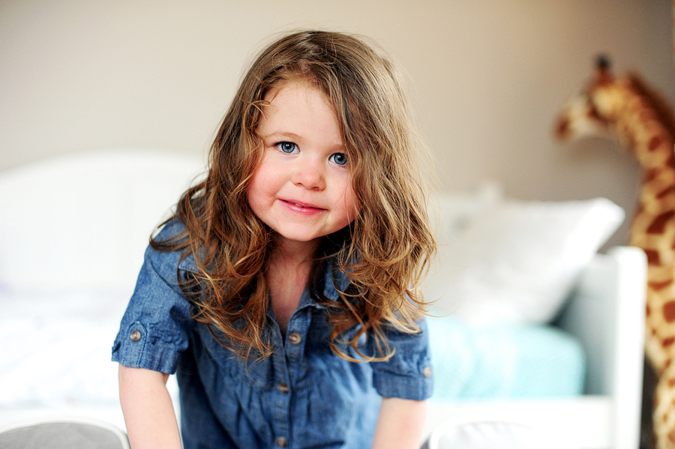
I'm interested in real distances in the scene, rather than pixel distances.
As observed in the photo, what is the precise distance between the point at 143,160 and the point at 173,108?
8.1 inches

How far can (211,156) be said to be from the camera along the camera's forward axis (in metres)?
0.62

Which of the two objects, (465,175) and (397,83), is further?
(465,175)

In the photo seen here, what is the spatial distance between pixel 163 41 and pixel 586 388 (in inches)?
64.0

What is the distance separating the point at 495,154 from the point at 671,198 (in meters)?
0.64

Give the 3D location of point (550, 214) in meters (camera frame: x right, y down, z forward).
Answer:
(0.60, -0.03, 1.44)

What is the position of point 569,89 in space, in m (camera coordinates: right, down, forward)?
(0.90, -0.52, 1.98)

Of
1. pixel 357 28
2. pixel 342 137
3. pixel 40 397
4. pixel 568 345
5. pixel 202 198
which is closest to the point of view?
pixel 342 137

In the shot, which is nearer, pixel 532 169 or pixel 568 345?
pixel 568 345

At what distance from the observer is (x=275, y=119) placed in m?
0.54

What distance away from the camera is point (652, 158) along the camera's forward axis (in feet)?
5.32

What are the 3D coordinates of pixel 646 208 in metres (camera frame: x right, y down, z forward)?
(0.91, -0.05, 1.52)

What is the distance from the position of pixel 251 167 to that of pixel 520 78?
1678 mm

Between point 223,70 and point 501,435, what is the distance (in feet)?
4.87

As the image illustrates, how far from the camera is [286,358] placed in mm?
647

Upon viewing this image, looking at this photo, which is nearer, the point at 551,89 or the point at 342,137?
the point at 342,137

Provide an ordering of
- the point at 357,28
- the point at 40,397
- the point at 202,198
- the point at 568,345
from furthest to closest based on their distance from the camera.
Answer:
the point at 357,28, the point at 568,345, the point at 40,397, the point at 202,198

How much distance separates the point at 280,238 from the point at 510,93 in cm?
159

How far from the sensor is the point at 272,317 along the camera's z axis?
625 mm

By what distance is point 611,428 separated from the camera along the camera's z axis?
1.20 meters

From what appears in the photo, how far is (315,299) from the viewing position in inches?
25.1

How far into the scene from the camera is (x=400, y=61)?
6.13ft

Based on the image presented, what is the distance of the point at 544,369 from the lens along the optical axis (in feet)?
3.90
